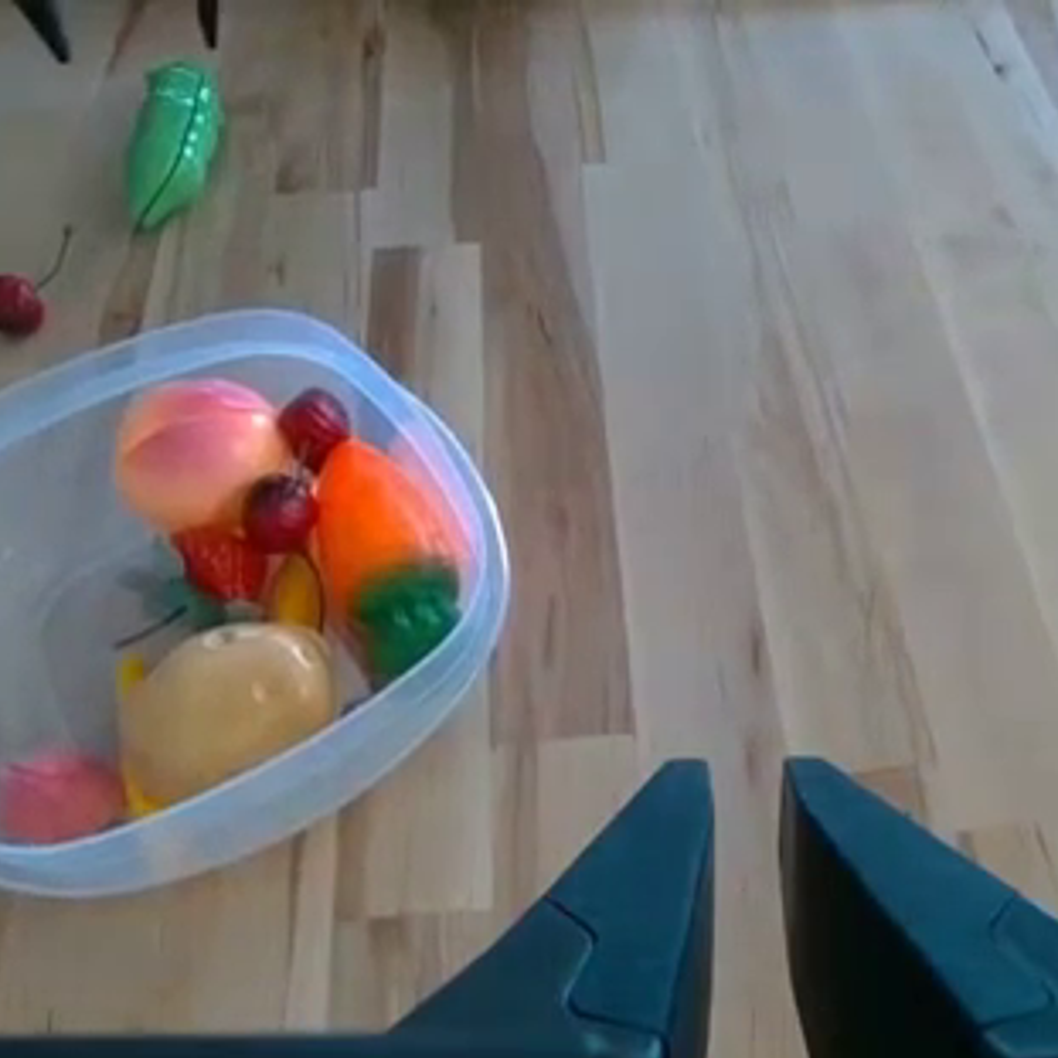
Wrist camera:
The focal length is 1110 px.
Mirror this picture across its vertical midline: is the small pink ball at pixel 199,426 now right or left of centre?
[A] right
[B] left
[A] right

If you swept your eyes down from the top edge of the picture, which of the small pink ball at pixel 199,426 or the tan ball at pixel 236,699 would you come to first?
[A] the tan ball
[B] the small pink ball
[B] the small pink ball

